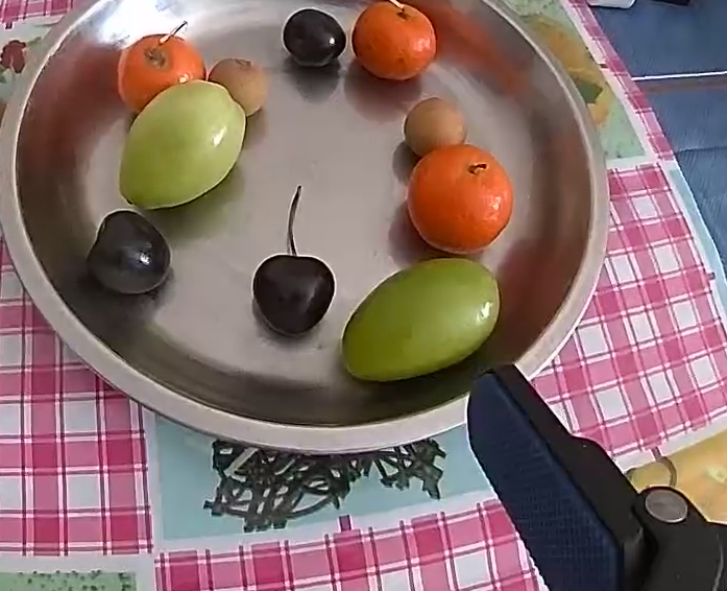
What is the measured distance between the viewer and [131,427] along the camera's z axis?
19.9 cm

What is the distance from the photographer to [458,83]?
0.910 feet

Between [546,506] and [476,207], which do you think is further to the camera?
[476,207]

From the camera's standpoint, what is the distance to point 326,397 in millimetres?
211

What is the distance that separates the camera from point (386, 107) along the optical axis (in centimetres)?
26.9

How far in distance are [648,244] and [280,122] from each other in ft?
0.559

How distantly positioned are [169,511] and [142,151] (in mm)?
123

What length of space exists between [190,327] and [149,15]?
0.142 m

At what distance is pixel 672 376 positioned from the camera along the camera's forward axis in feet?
0.789

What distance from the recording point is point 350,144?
10.17 inches

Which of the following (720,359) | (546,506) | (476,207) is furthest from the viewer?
(720,359)

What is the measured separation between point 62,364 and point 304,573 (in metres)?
0.108

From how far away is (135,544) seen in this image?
183 millimetres

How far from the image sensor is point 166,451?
0.651ft

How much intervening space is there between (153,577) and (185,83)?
6.71 inches

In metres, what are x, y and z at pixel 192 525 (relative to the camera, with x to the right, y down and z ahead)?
(-0.050, 0.074, 0.189)

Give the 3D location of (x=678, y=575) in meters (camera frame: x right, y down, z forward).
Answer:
(0.040, 0.035, 0.067)

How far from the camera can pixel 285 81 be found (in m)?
0.265

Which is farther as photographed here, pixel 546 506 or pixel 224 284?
pixel 224 284

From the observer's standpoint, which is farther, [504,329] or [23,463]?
[504,329]

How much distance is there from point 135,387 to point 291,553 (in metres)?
0.073

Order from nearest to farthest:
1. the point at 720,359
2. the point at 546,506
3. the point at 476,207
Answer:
the point at 546,506
the point at 476,207
the point at 720,359

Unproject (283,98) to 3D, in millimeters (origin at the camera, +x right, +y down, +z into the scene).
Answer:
(-33, -84, 262)
